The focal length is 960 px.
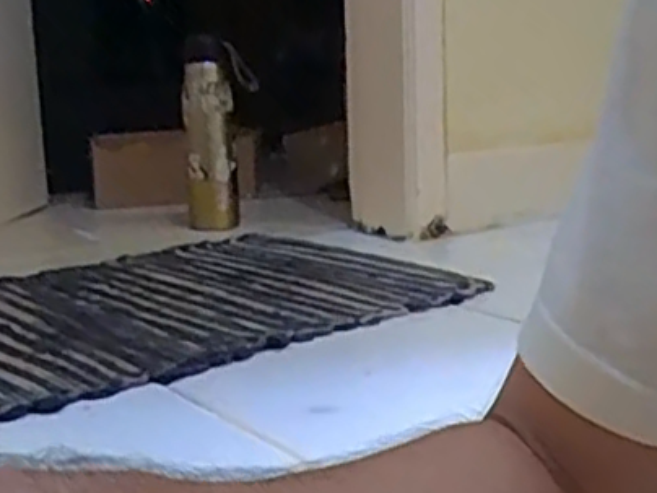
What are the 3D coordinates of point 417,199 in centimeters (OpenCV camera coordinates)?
(10.4, -5.5, 114.5)

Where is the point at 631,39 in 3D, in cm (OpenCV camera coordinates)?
(9.2, -6.3, 30.0)

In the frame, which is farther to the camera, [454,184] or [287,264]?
[454,184]

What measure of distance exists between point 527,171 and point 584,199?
37.18 inches

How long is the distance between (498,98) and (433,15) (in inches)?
5.76

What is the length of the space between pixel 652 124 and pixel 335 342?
49.7cm

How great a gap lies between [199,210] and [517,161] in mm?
408

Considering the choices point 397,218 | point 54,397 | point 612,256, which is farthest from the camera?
point 397,218

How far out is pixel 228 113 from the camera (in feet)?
4.018

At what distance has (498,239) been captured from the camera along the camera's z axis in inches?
46.23

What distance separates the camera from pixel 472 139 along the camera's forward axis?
1.173m

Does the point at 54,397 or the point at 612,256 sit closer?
the point at 612,256

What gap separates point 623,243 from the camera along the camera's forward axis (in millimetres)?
286

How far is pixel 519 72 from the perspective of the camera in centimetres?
120.9

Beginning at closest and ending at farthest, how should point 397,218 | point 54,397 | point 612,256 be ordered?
point 612,256 → point 54,397 → point 397,218

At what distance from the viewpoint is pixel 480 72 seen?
116.9cm

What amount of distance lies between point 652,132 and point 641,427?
0.277 ft

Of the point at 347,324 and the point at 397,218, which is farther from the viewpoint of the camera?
the point at 397,218

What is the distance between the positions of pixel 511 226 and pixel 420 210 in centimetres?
12.2

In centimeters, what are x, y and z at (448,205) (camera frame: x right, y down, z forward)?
(14.2, -4.8, 115.9)

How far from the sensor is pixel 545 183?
1254mm

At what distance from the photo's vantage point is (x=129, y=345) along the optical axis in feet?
2.398

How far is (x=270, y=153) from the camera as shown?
6.426ft
